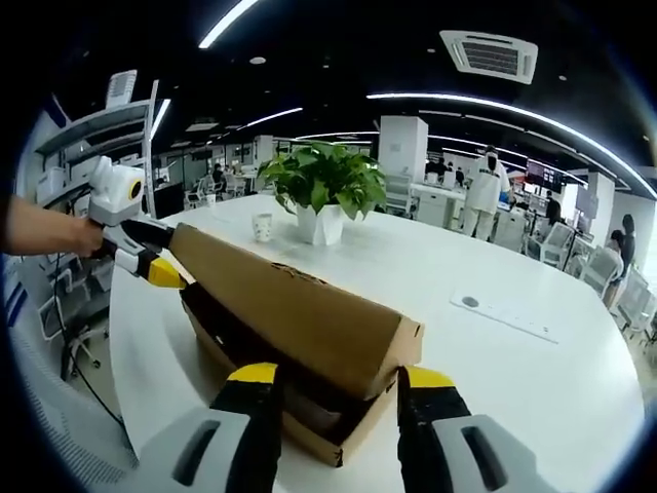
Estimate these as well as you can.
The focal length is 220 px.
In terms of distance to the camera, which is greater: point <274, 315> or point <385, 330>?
Point <274, 315>.
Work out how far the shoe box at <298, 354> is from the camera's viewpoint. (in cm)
Approximately 9.2 cm.
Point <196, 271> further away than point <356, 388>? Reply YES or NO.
YES.
